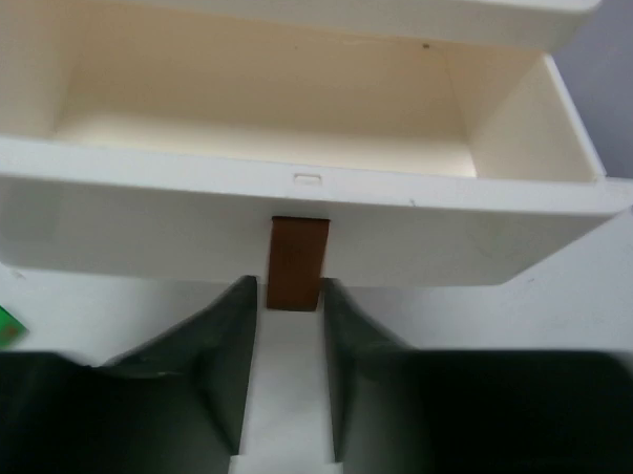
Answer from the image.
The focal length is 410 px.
What's the camera depth reading for the surface at x=298, y=295? Report lengths in cm.
Approx. 14.8cm

depth of the surface at x=582, y=213
Report lengths in cm.
Approx. 15.2cm

Find out if the surface at x=112, y=356 is farther than 70cm from the camera
(yes/no)
No

As seen in the photo, which lies farther from the camera: the surface at x=155, y=310 or the surface at x=40, y=35?
The surface at x=155, y=310

Quick one: the surface at x=0, y=38 nearer the lens than the surface at x=208, y=462? (yes/no)
No

